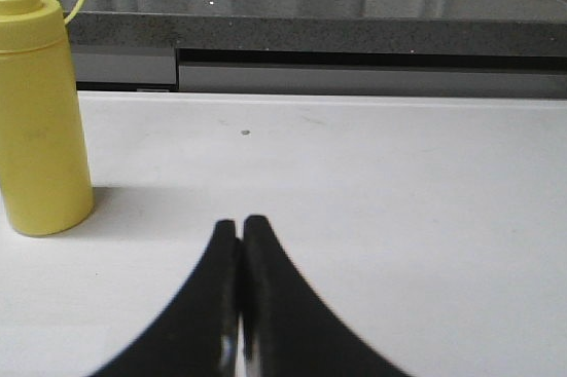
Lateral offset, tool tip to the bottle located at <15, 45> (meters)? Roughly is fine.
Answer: 0.14 m to the left
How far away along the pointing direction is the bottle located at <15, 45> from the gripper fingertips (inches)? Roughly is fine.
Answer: ~8 in
